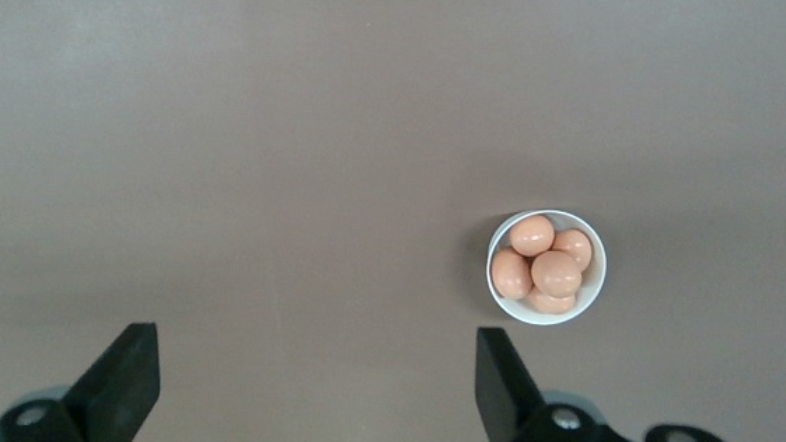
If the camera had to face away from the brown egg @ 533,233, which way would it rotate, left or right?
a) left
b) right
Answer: a
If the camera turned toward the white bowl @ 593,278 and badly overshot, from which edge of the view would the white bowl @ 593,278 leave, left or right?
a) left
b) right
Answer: a
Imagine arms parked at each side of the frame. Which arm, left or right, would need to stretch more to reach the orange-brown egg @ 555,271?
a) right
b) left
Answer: b
